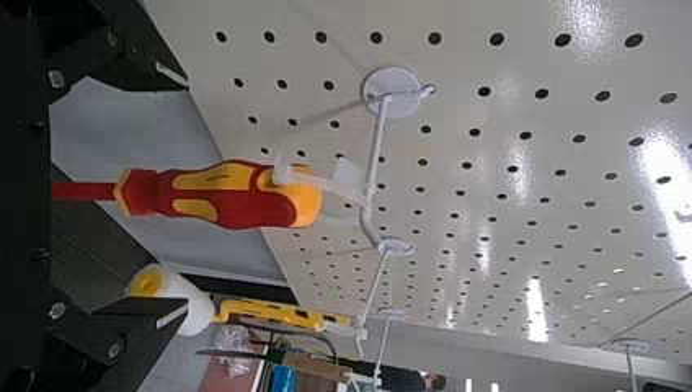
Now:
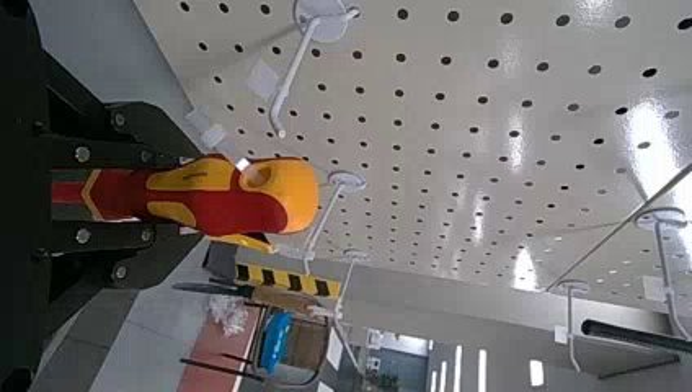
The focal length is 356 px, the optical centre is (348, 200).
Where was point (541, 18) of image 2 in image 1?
[642, 97]
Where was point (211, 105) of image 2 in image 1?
hidden
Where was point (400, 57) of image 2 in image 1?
[474, 132]
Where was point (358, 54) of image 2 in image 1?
[427, 129]
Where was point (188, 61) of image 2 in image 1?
[233, 132]
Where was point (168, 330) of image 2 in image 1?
[172, 374]
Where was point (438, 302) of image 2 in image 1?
[451, 337]
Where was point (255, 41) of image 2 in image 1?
[312, 115]
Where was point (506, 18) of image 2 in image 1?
[601, 96]
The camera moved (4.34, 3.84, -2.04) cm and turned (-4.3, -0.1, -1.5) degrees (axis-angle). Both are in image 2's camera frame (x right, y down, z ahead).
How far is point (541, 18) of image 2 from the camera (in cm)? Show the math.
In image 1: (642, 97)
Lens distortion: small
Without the rotation = (642, 97) rotated by (4.3, 0.1, 1.5) degrees = (653, 75)
Shift in x = 653 - 541 = 112 px
Pixels from centre = 653 - 348 = 305 px
Depth = (focal length * move right - pixels from centre * move ahead) / shift = (356 * 4.34 - 305 * (-2.04)) / 112 = (1545.04 - (-622.2)) / 112 = 2167.24 / 112 = 19.4 cm
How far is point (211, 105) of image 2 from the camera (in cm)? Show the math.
In image 1: hidden, so can't triangulate
Estimated depth: about 30.8 cm
